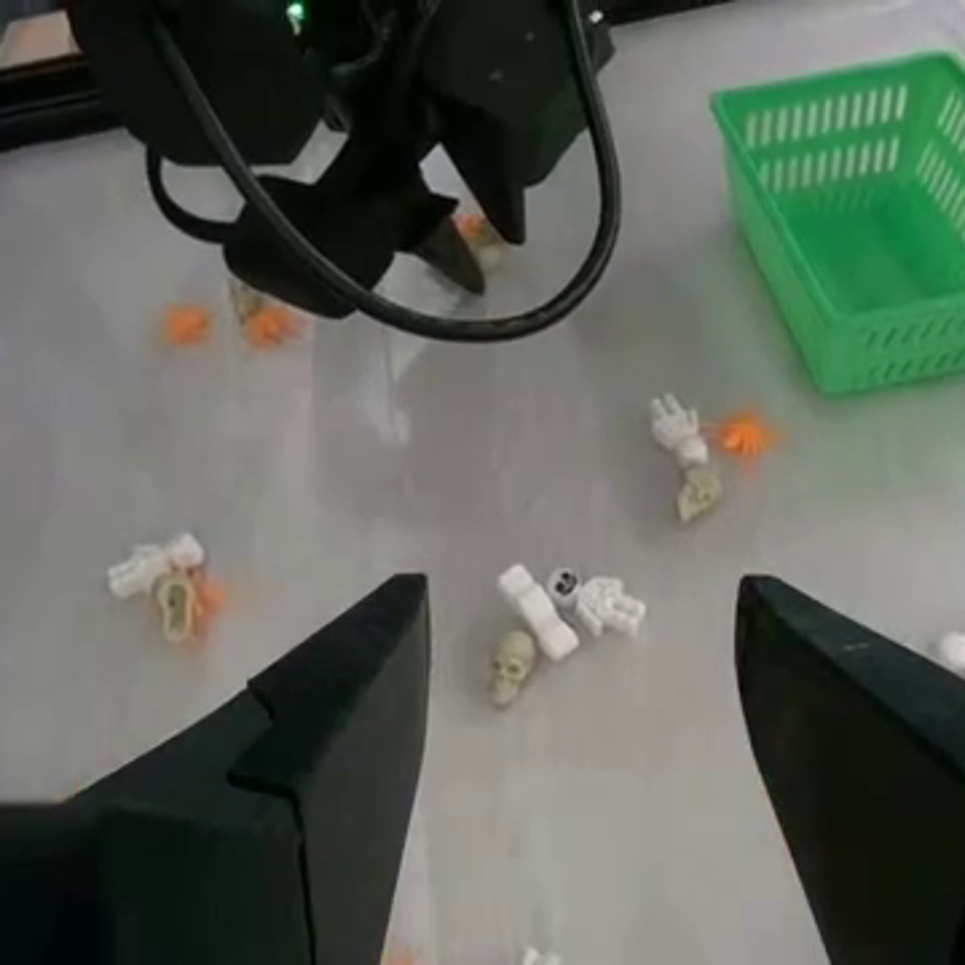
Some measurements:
<question>Quick one: fingertip distance to the orange spider at column 743, row 432? Measure in centimetres.</question>
<answer>25.1 cm</answer>
<question>how far is the white bony trinket at column 558, row 641 in front of gripper along the direction its pointing
Measure in centimetres.</question>
<answer>16.0 cm</answer>
<question>In its own camera frame, must the tool tip rise or drop to point straight at the white bony trinket at column 558, row 641?</question>
<answer>down</answer>
